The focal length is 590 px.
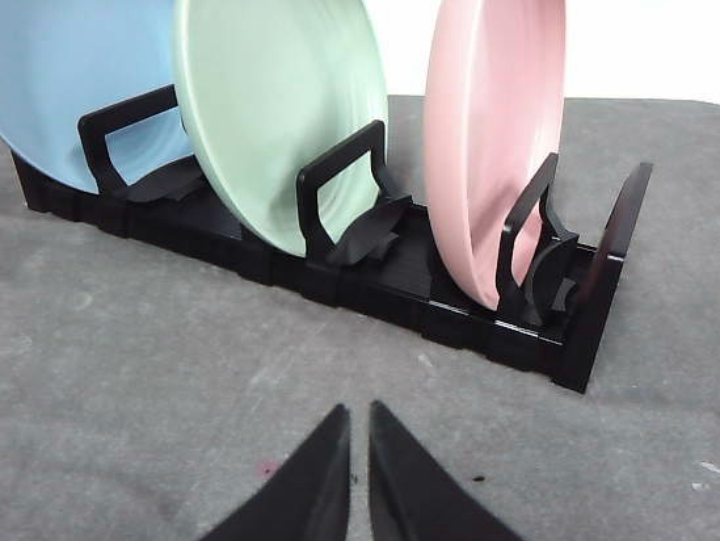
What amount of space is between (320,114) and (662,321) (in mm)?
251

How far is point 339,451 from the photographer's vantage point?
0.332ft

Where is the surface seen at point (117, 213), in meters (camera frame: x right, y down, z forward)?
(-0.164, -0.039, 0.403)

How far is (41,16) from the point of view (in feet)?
1.313

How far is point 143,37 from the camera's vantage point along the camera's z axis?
1.519 feet

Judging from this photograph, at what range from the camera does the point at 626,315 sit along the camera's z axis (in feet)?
1.152

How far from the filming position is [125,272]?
14.70 inches

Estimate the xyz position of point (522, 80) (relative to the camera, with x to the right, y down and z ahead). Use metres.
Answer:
(0.098, -0.114, 0.362)

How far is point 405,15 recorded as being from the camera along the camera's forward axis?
65.6 cm

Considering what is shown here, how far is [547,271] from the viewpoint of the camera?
1.159 ft

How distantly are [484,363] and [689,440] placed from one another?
0.323 ft

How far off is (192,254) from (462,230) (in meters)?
0.209

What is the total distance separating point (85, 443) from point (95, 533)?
48 mm

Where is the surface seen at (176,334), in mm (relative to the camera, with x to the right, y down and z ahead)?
(-101, 35, 325)

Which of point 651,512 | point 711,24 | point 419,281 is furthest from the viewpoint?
point 711,24

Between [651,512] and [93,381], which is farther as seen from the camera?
[93,381]

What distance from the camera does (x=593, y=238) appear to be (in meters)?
0.427

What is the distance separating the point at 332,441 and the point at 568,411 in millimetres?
212

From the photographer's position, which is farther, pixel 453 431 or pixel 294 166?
pixel 294 166

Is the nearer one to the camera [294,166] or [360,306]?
[360,306]

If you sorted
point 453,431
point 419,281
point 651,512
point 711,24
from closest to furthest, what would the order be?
point 651,512 < point 453,431 < point 419,281 < point 711,24

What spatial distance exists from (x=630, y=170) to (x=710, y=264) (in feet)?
0.504

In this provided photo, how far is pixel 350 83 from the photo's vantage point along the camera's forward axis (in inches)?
16.61
